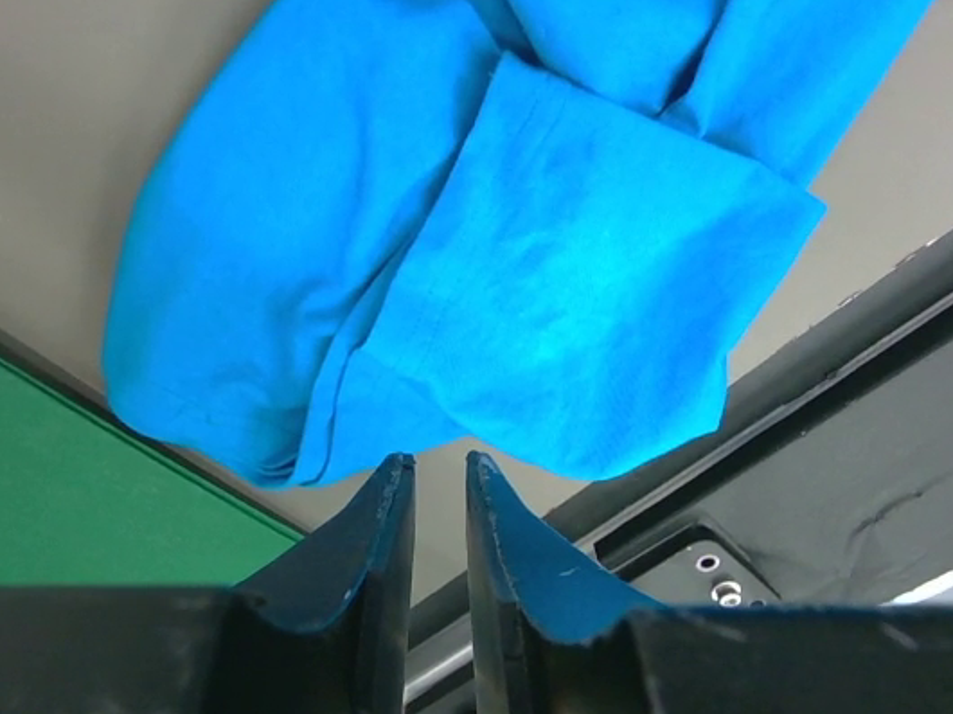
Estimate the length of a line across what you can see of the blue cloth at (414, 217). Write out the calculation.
Physical size ~ 21.5 cm
Endpoints: (132, 217), (817, 217)
Size in pixels = 817 - 132 = 685 px
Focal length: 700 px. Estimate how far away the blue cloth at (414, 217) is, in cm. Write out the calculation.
Depth = focal length * physical size / size in pixels = 700 * 21.5 / 685 = 22.0 cm
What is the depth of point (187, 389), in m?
0.257
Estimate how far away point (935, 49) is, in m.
0.209
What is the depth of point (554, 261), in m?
0.218
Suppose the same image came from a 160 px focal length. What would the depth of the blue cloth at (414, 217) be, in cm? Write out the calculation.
Depth = focal length * physical size / size in pixels = 160 * 21.5 / 685 = 5.0 cm
